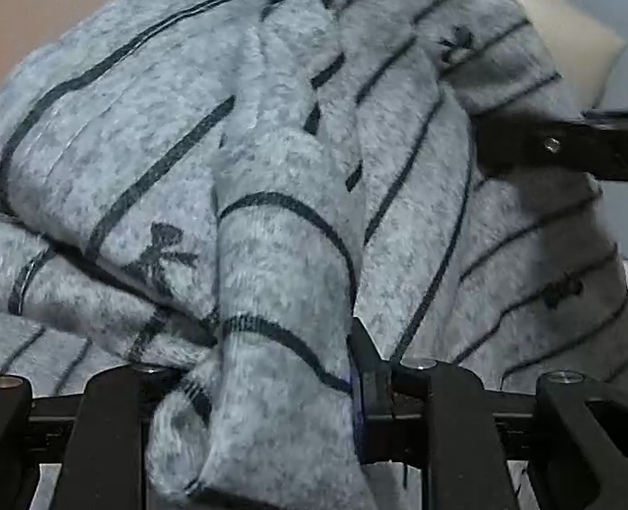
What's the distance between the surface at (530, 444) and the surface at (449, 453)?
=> About 2.5 centimetres
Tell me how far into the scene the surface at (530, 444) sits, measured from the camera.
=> About 9.8 centimetres
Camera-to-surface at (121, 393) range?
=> About 9.4 centimetres
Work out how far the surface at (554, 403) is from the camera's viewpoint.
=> About 9.0 centimetres
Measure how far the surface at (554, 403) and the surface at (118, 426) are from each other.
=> About 6.0 centimetres
